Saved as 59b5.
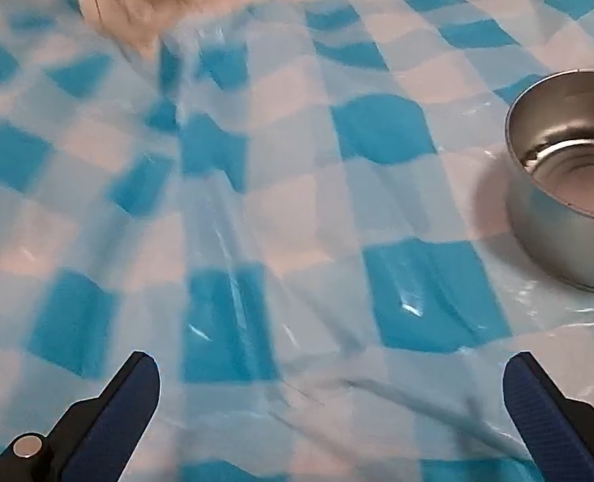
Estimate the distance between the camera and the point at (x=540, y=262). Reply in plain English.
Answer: Estimated at 168 mm.
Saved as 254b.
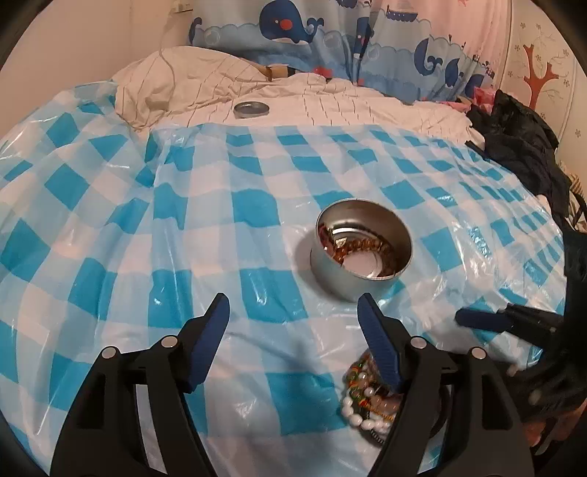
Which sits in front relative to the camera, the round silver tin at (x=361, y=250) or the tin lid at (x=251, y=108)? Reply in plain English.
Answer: The round silver tin is in front.
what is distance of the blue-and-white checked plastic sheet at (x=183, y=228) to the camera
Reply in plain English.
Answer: The camera is 228 mm from the blue-and-white checked plastic sheet at (x=183, y=228).
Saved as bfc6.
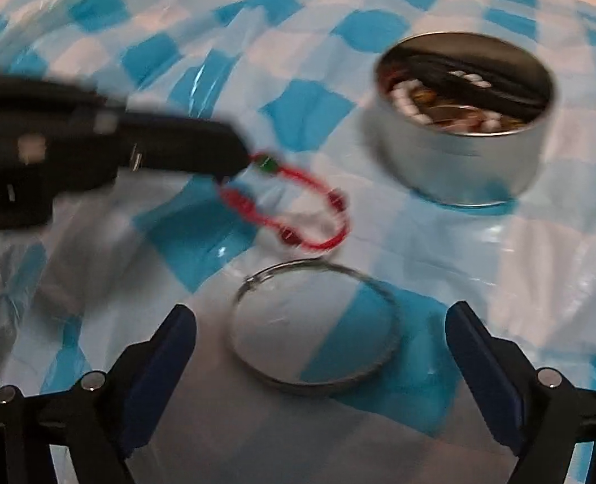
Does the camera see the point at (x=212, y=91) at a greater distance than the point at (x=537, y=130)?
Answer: Yep
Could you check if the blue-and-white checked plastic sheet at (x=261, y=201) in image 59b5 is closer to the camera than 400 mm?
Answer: Yep
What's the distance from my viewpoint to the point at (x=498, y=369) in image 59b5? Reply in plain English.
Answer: Roughly 147 mm from the viewpoint.
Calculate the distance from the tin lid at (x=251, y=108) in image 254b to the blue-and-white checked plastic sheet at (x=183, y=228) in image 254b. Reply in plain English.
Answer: About 491 mm.
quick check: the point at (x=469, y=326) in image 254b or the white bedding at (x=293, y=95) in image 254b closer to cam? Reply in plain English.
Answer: The point at (x=469, y=326) in image 254b, it seems.
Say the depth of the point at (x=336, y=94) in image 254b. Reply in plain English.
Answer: Maybe 697 mm.
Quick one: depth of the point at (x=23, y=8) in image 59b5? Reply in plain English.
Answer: Approximately 350 mm.
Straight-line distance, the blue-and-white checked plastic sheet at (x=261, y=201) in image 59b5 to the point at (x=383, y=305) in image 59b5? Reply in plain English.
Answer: Best guess: 92 mm.
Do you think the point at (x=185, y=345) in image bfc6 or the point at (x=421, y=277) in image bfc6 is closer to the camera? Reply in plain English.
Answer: The point at (x=185, y=345) in image bfc6, it seems.
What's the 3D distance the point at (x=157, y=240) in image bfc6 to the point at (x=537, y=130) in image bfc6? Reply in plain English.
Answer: Estimated: 178 mm.
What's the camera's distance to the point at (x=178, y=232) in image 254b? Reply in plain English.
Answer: Roughly 215 mm from the viewpoint.
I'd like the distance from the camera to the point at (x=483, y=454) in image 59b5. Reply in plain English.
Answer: 127 mm or so.
